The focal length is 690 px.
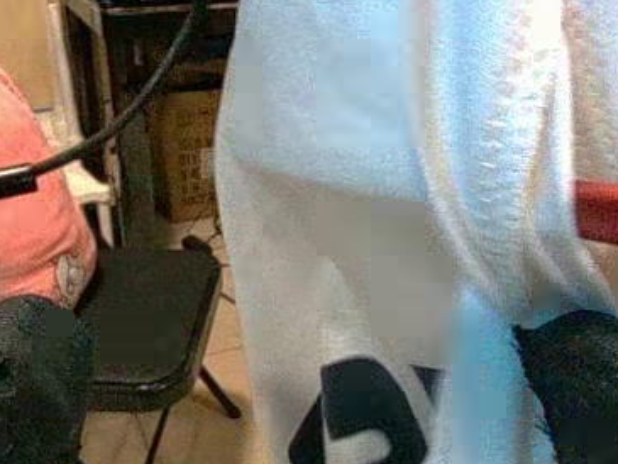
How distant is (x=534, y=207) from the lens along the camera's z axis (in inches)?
3.46

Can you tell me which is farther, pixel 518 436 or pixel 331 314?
pixel 331 314

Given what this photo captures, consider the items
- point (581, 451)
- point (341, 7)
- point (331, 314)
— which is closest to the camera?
point (581, 451)

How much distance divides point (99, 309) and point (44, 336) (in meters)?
0.888

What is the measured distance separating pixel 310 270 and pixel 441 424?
0.297 feet

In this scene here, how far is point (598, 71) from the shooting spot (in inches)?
3.62

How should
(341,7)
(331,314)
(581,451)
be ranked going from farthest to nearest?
(331,314) > (341,7) > (581,451)

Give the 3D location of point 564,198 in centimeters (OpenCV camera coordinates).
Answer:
(3.2, -0.4, 8.7)

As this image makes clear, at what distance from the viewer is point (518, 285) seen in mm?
93

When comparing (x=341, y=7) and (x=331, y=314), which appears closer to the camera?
(x=341, y=7)

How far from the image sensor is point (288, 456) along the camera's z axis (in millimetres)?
251

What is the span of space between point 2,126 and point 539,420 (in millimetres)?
891

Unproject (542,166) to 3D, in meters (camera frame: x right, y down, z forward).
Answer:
(0.029, -0.008, 0.087)

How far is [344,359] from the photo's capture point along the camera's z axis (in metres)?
0.199

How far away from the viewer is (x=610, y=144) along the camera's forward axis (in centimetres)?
9.4

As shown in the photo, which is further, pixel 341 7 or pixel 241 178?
pixel 241 178

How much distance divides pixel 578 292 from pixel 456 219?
19 millimetres

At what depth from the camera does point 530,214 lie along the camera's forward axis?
8.8 centimetres

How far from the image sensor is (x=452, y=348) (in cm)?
10.5

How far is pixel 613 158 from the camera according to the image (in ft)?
0.312

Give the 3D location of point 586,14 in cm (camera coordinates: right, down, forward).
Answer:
(3.5, -2.7, 9.0)

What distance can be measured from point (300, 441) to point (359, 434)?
4.1 centimetres
